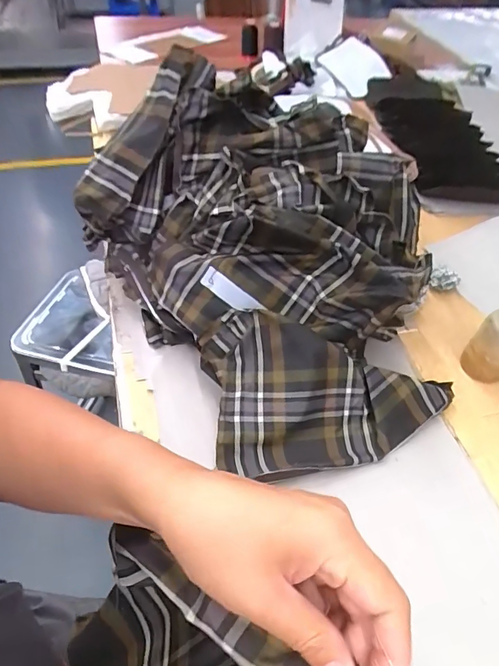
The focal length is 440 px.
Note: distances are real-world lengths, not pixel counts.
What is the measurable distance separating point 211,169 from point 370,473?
431mm

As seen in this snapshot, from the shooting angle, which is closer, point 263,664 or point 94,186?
point 263,664

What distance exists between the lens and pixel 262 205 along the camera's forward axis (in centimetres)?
53.8

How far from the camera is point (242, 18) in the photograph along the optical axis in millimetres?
1693

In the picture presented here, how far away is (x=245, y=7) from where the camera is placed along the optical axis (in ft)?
5.358

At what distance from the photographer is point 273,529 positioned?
17.8 cm

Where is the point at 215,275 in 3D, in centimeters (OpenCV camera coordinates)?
(-3.9, -6.5, 55.0)

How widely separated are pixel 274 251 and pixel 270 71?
0.863 metres

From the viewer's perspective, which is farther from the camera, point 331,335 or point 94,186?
point 94,186

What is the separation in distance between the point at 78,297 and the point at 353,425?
73.9cm

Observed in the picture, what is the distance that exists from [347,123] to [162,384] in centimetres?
45.3

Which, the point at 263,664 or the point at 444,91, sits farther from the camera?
the point at 444,91

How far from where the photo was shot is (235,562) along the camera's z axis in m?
0.178

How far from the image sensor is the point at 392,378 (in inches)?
21.23

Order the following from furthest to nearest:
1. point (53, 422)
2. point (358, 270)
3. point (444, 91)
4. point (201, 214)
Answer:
1. point (444, 91)
2. point (201, 214)
3. point (358, 270)
4. point (53, 422)

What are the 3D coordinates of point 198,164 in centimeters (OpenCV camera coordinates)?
(-6.4, -21.5, 62.4)

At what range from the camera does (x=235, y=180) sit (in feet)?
1.892

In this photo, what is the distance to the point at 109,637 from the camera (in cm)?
34.4

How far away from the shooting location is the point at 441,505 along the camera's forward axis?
481 millimetres

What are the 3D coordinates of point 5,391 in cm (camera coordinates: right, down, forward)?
(-16.7, 4.2, 31.5)

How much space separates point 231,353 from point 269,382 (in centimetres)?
5.8

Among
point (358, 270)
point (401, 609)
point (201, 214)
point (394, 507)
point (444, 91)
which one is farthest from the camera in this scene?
point (444, 91)

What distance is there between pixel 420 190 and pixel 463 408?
538 millimetres
